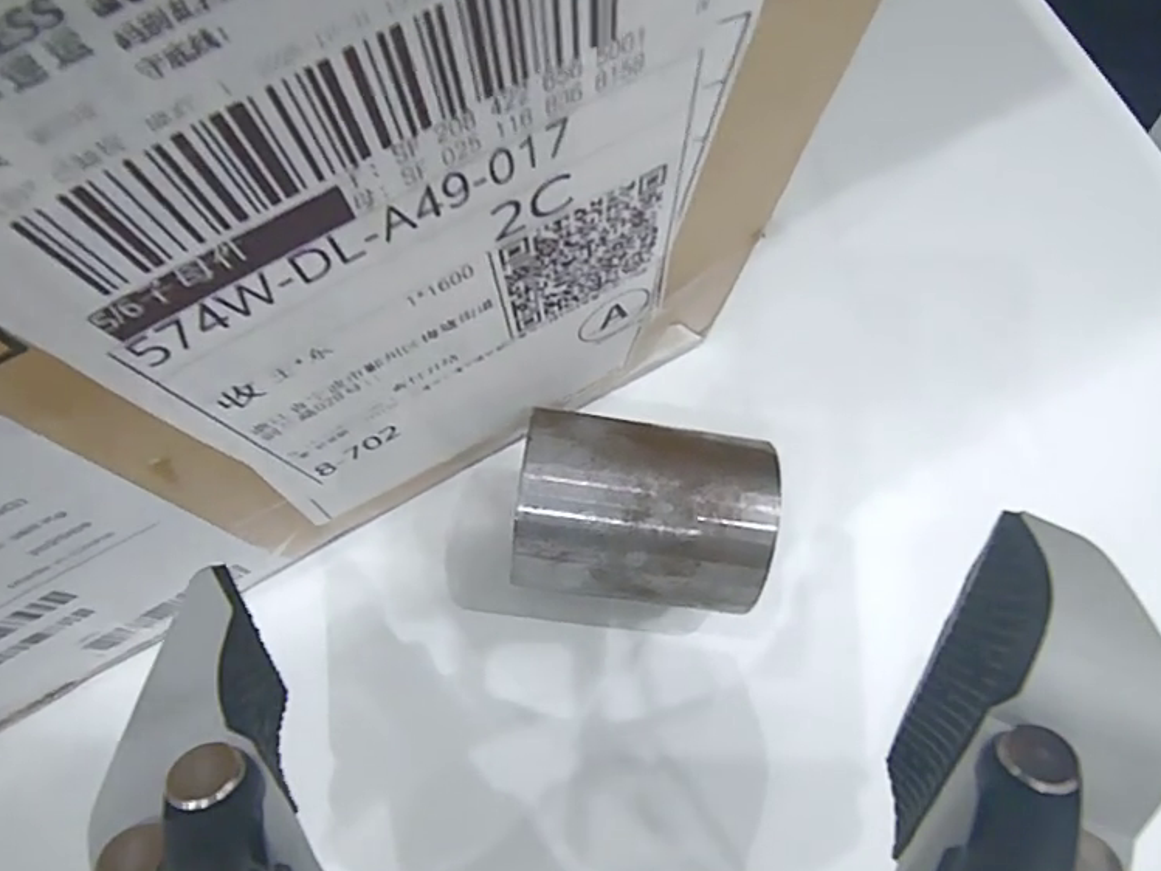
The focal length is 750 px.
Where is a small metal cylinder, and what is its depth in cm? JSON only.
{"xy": [630, 512], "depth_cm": 13.8}
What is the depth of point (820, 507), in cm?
17.3
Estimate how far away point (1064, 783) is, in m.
0.074
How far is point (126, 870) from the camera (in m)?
0.074
